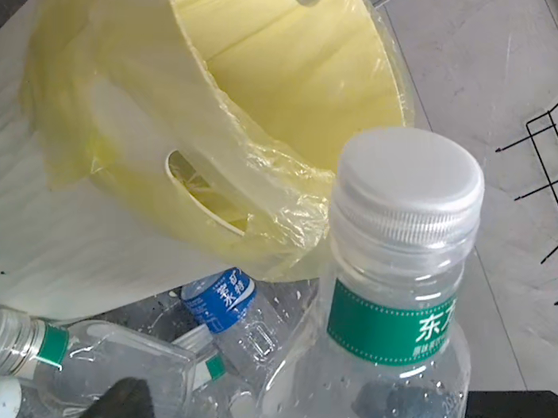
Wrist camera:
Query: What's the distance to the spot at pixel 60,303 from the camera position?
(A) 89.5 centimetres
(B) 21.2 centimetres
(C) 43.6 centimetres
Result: C
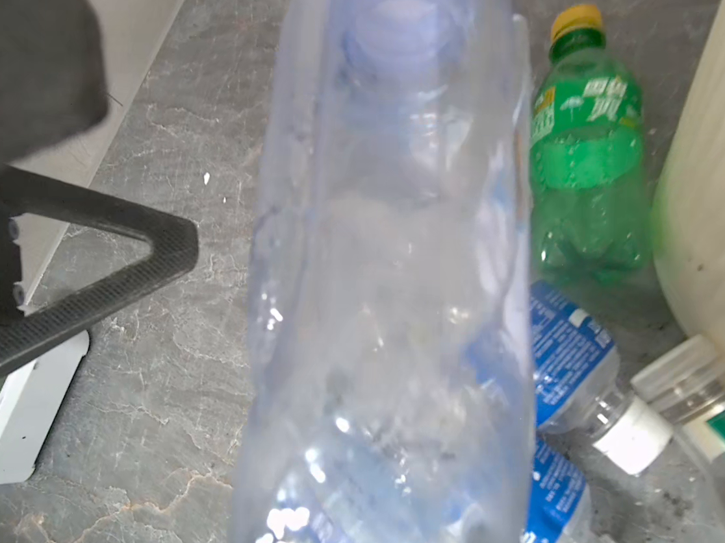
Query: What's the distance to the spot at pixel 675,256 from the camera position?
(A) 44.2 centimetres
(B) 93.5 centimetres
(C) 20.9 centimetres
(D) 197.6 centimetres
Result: C
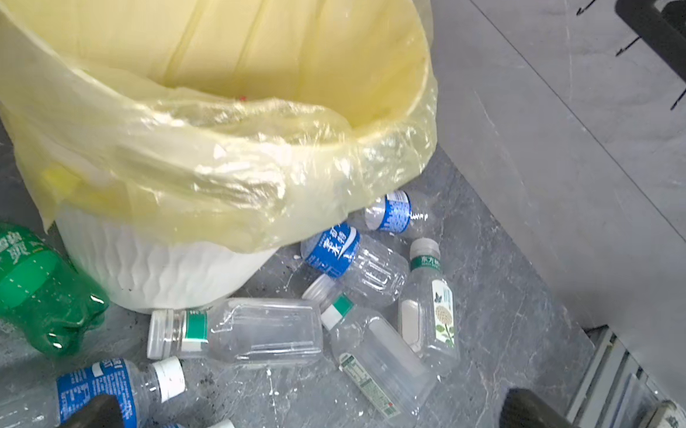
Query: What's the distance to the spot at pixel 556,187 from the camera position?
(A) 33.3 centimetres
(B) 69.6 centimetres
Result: B
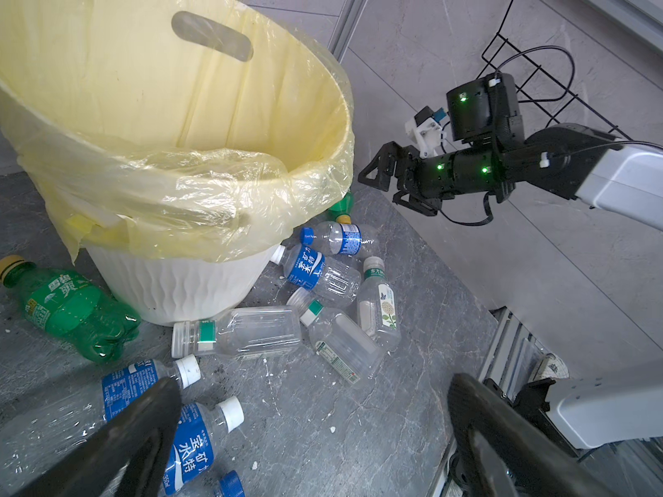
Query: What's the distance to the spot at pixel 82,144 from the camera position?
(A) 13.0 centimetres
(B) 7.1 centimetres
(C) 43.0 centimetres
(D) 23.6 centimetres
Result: A
